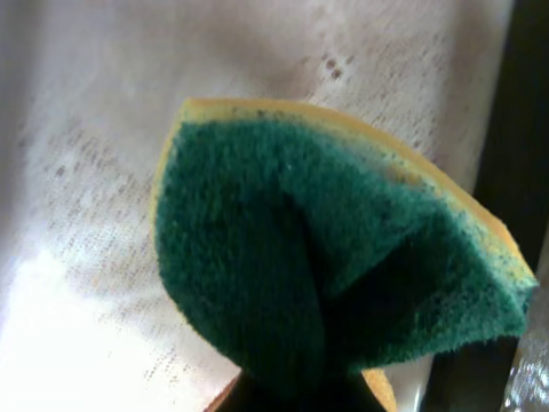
[request] Would you say the spot at pixel <39, 229> lies more than 30 cm from where the camera is? Write 1 for yes and 0 for no.
[reply] 0
[request] Depth reading at the spot at pixel <494, 84>?
[reply] 12.9 cm, roughly.
[request] what depth is the spot at pixel <379, 293> at
[reply] The spot at pixel <379, 293> sits about 6.8 cm away.
[request] Which lies at the greater depth: the spot at pixel <195, 356> or the spot at pixel <248, 267>?
[reply] I think the spot at pixel <195, 356>.
[request] What's the camera depth reading for the spot at pixel <21, 237>?
[reply] Maybe 13.2 cm.
[request] Please report the distance between the lens and the spot at pixel <491, 390>.
[reply] It's about 14.3 cm away.
[request] How far are the spot at pixel <379, 293> and the spot at pixel <248, 267> from each other?
[reply] The distance is about 2.5 cm.
